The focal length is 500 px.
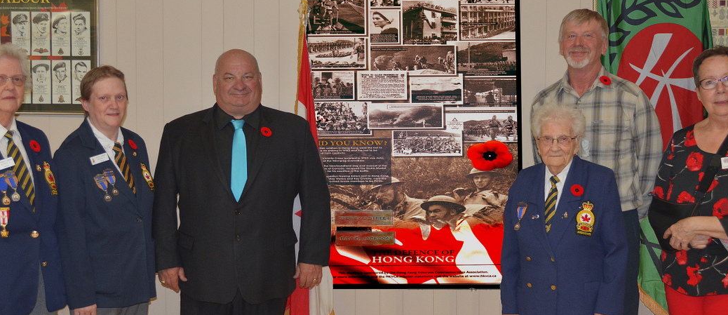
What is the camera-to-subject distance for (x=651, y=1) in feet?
11.1

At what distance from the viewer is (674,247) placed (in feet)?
7.73

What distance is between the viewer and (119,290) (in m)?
2.29

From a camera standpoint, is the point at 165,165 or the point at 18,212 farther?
the point at 165,165

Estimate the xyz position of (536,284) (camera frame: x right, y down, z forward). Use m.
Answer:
(0.73, 0.54, 2.12)

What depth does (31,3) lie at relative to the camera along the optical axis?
3441mm

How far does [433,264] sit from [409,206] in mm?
434

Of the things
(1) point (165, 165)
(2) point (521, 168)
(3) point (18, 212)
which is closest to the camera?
(3) point (18, 212)

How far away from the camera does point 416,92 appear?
344 cm

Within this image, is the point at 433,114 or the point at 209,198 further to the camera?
the point at 433,114

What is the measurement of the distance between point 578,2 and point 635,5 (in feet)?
1.18

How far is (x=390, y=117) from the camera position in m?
3.45

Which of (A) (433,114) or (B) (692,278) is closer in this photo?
(B) (692,278)

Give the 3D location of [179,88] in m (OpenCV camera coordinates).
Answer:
(-1.29, -0.48, 3.50)

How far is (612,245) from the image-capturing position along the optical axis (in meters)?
2.08

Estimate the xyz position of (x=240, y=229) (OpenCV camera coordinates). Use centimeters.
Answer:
(-60, 35, 243)

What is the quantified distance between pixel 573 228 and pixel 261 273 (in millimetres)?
1448

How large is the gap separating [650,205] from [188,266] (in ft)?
7.74

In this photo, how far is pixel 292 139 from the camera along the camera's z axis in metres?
2.62

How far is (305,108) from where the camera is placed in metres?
3.23

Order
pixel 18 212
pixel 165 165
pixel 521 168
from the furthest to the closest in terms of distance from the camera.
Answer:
pixel 521 168, pixel 165 165, pixel 18 212

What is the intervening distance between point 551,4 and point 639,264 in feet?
5.92

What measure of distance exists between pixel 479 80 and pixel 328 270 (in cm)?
163
